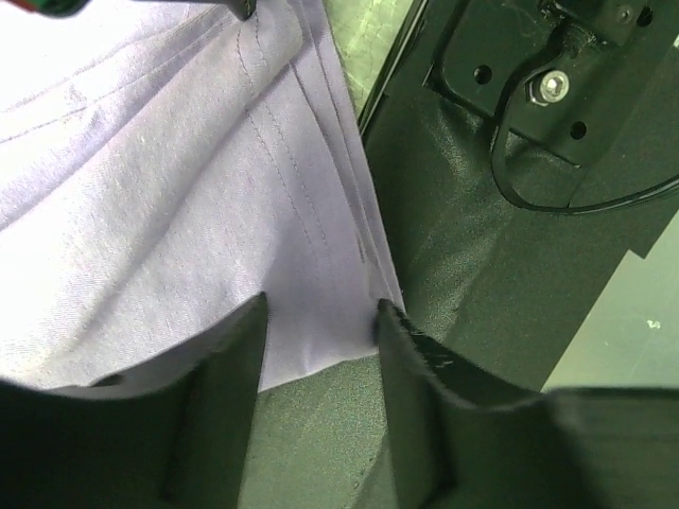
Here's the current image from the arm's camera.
What's the depth to the lavender shirt at pixel (318,339) (mm)? Number only.
162
